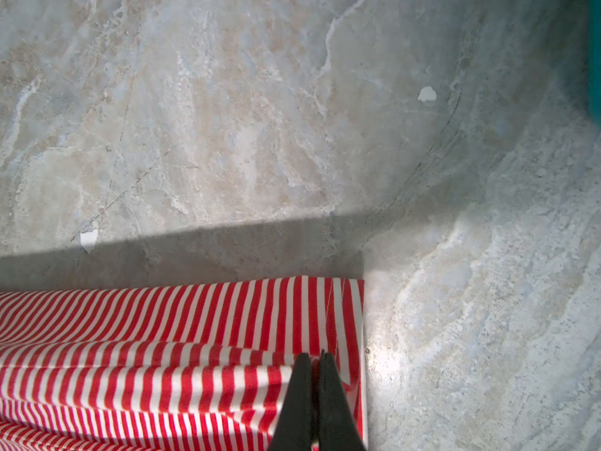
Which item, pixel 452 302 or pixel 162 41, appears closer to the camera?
pixel 452 302

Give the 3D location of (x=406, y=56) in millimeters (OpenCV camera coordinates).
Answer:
(54, -80, 125)

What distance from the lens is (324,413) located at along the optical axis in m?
0.067

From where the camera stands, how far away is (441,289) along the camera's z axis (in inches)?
5.41

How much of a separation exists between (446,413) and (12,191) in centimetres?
34.6

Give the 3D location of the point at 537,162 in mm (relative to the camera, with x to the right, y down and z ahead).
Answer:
(115, -29, 117)

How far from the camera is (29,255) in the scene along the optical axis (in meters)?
0.220

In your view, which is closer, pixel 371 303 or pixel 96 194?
pixel 371 303

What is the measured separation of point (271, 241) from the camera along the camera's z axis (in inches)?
6.31

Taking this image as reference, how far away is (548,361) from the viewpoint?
12.8cm

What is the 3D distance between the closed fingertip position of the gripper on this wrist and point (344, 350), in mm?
44

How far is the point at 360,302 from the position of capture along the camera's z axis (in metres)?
0.146

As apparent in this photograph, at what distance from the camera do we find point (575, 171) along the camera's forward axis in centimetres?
11.3

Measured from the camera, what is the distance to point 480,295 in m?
0.132

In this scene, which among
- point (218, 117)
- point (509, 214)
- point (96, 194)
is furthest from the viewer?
point (96, 194)

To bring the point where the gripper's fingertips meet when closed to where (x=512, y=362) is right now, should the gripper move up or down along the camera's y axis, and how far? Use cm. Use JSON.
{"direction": "down", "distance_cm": 2.1}

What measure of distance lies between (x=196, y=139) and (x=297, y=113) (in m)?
0.068

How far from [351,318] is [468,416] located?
0.088 m

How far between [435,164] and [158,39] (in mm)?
180

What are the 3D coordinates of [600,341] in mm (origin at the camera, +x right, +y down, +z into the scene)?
(152, 55, 120)

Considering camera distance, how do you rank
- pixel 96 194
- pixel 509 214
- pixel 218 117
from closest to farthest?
pixel 509 214
pixel 218 117
pixel 96 194

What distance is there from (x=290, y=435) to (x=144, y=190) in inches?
6.86

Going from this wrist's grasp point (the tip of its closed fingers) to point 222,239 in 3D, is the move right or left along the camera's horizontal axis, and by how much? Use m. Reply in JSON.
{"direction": "left", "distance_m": 0.054}

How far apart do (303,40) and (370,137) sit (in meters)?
0.062

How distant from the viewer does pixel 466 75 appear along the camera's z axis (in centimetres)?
12.0

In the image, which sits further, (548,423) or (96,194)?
(96,194)

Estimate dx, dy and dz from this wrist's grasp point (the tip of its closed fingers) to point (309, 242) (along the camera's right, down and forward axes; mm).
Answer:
(2, -39, 59)
